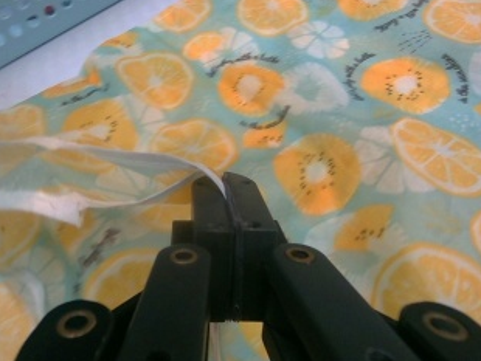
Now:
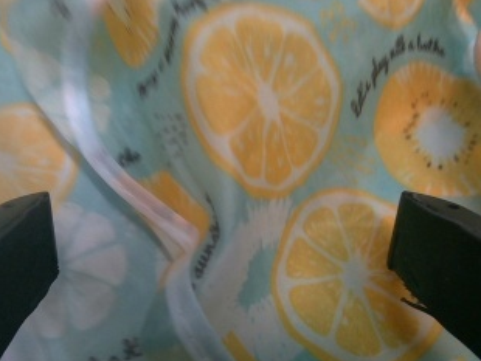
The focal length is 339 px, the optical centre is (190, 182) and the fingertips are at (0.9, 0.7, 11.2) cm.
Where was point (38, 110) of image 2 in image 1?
[12, 289]
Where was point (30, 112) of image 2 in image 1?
[6, 290]
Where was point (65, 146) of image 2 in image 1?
[30, 318]
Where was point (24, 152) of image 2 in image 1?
[3, 324]
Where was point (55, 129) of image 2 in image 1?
[23, 304]
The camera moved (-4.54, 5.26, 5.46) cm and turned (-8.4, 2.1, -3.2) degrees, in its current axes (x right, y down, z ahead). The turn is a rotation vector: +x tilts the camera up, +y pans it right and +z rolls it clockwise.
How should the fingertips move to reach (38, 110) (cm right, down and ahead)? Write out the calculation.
In image 1: (12, 289)
Lens distortion: small
With the camera's turn undone = (12, 289) rotated by (8.4, -2.1, 3.2) degrees = (-2, 228)
Parallax in y = 228 − 110 = 118 px
Pixels from centre = 228 − 182 = 46 px
Depth = (focal length × move down − pixels from centre × move ahead) ÷ parallax = (339 × 5.26 − 46 × 5.46) ÷ 118 = (1783.14 − 251.16) ÷ 118 = 1531.98 ÷ 118 = 13.0 cm
Right of the camera = (x − centre x) × depth ÷ focal length = (38 − 190) × 13.0 ÷ 339 = -5.8 cm
Down from the camera = (y − centre y) × depth ÷ focal length = (110 − 182) × 13.0 ÷ 339 = -2.8 cm
From the fingertips = (right, down, depth) − fingertips = (-5.8, -2.8, 13.0) − (0.9, 0.7, 11.2) = (-6.7, -3.5, 1.8) cm
Between the fingers? no
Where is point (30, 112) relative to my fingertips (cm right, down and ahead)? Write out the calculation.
In image 1: (6, 290)
Lens distortion: small
With the camera's turn undone = (6, 290) rotated by (8.4, -2.1, 3.2) degrees = (-8, 229)
Parallax in y = 229 − 112 = 117 px
Pixels from centre = 229 − 182 = 47 px
Depth = (focal length × move down − pixels from centre × move ahead) ÷ parallax = (339 × 5.26 − 47 × 5.46) ÷ 117 = (1783.14 − 256.62) ÷ 117 = 1526.52 ÷ 117 = 13.0 cm
Right of the camera = (x − centre x) × depth ÷ focal length = (30 − 190) × 13.0 ÷ 339 = -6.1 cm
Down from the camera = (y − centre y) × depth ÷ focal length = (112 − 182) × 13.0 ÷ 339 = -2.7 cm
From the fingertips = (right, down, depth) − fingertips = (-6.1, -2.7, 13.0) − (0.9, 0.7, 11.2) = (-7.0, -3.4, 1.8) cm
Between the fingers? no
